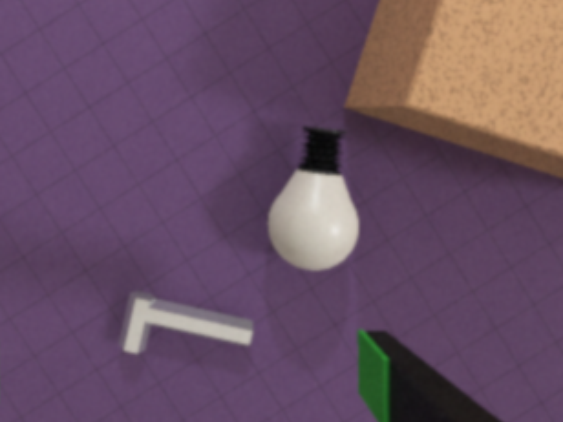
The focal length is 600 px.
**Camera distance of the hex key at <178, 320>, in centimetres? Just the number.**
20.0

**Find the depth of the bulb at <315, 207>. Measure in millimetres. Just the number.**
183

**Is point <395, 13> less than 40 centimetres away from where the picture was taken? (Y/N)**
Y.

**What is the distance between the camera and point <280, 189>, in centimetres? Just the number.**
20.7

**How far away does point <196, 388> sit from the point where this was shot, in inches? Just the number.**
8.4

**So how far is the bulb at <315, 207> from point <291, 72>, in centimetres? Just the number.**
4.9

